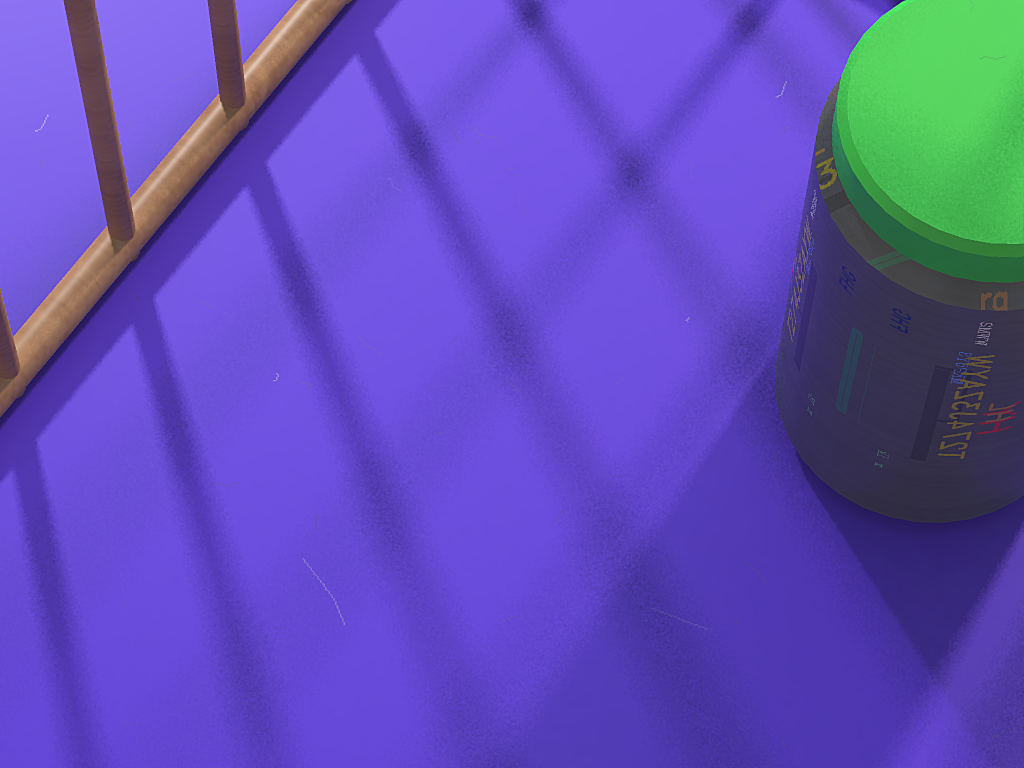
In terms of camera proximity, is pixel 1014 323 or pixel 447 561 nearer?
pixel 1014 323

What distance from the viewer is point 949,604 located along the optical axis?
0.812m

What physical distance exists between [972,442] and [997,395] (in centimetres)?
2.3

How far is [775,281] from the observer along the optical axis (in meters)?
0.850

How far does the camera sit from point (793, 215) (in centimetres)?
85.9

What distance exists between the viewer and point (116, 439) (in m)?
0.829

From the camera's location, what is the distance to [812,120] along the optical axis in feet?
2.857

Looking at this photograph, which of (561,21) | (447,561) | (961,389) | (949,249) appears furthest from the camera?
(561,21)

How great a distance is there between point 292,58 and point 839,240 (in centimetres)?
19.4

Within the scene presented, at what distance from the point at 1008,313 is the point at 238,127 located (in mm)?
228

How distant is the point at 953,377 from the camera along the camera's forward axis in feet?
2.448

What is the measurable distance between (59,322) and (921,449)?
0.693ft

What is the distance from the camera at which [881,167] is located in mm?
709

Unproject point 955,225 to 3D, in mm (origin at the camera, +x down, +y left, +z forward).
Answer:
(-33, -91, 704)

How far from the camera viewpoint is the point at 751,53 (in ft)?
2.886

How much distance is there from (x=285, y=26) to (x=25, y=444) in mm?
128

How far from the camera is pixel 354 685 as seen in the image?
80.1cm

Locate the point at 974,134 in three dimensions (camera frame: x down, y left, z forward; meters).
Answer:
(-0.052, -0.096, 0.713)

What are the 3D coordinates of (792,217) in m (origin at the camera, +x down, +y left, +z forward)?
(-0.042, -0.070, 0.858)

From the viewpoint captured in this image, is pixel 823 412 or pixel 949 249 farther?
pixel 823 412

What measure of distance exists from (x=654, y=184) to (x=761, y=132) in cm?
3.1

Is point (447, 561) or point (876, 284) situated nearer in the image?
point (876, 284)

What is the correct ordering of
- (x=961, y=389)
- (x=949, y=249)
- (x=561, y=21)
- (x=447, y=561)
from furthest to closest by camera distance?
(x=561, y=21)
(x=447, y=561)
(x=961, y=389)
(x=949, y=249)
